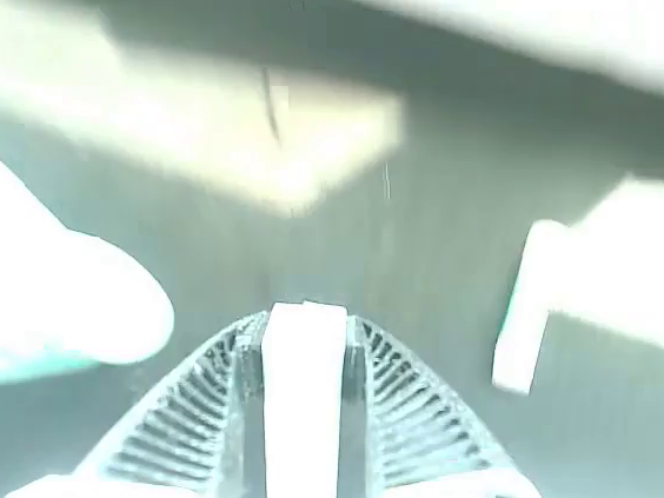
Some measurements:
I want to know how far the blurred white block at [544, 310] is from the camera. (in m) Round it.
0.30
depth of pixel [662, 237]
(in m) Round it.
0.32
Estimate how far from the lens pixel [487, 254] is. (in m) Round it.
0.31
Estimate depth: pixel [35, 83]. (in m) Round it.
0.33
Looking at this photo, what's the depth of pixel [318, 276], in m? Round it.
0.30
